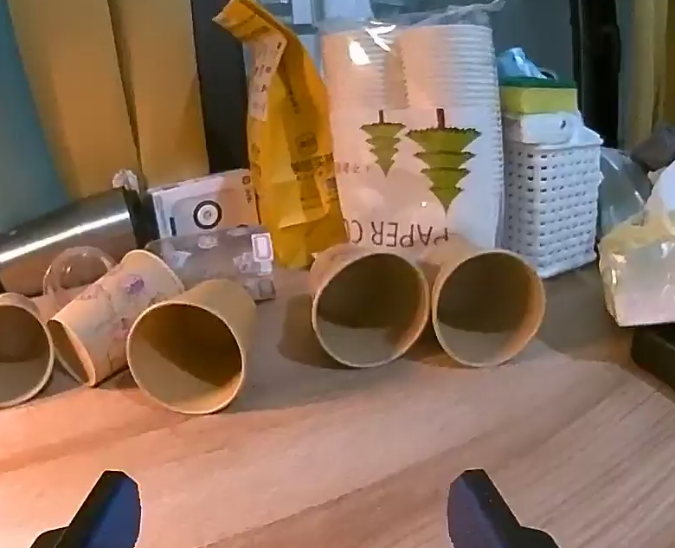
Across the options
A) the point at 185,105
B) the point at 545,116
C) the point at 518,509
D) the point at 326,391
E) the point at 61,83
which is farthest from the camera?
the point at 185,105

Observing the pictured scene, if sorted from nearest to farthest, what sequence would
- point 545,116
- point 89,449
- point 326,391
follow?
point 89,449 → point 326,391 → point 545,116

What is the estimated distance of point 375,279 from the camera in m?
0.348

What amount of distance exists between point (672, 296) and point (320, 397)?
0.708 feet

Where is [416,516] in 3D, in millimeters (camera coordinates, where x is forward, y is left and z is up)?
(210, -36, -103)

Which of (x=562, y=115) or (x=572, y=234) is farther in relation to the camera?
(x=572, y=234)

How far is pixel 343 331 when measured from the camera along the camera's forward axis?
351 mm

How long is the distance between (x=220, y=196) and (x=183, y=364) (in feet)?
0.951

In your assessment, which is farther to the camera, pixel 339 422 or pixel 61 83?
pixel 61 83

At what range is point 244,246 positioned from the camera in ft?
1.324

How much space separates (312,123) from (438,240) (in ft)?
0.555

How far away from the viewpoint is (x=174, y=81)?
1.717 ft

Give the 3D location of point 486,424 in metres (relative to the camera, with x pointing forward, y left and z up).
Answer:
(0.265, -0.080, -0.077)

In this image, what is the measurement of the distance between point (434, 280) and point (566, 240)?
178mm

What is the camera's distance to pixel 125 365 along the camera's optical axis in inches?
13.04

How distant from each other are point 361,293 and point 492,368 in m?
0.103

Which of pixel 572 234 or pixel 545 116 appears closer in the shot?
pixel 545 116

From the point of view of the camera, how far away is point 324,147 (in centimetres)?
48.0

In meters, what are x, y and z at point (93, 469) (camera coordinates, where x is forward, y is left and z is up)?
(0.245, 0.127, -0.101)

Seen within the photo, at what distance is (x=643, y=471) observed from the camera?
21.6 cm

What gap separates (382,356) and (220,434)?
114 mm

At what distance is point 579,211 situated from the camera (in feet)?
1.387

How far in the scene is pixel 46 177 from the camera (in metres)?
0.492
